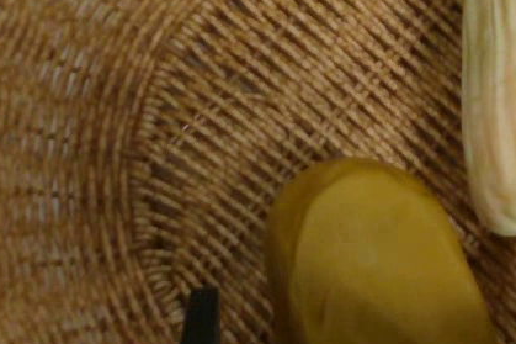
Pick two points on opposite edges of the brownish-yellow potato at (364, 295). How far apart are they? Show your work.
Real size ~ 5.5 cm
Endpoints: (273, 307), (475, 281)
Size in the image = sqrt((475 - 273)**2 + (307 - 281)**2) = 204 px
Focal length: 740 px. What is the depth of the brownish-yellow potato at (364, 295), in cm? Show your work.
Depth = focal length * real size / size in the image = 740 * 5.5 / 204 = 20.0 cm
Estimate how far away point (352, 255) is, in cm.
20.0
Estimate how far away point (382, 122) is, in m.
0.240
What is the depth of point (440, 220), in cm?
20.4
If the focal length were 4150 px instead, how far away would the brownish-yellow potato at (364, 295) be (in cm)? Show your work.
Depth = focal length * real size / size in the image = 4150 * 5.5 / 204 = 111.9 cm
